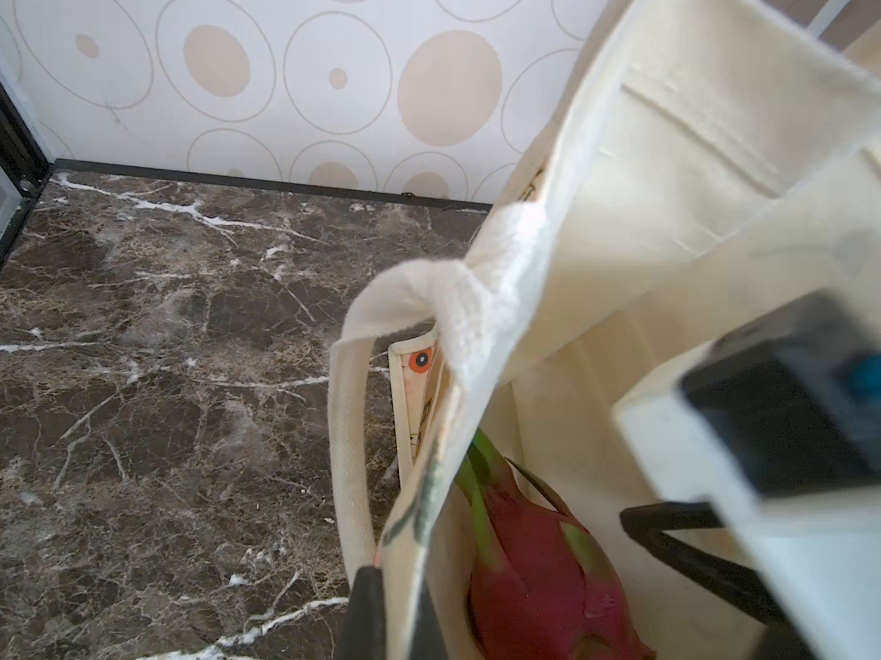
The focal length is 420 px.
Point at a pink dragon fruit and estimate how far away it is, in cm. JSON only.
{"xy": [544, 580], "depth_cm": 21.6}
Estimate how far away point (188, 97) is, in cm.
41.0
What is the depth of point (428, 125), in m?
0.444
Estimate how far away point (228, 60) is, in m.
0.385
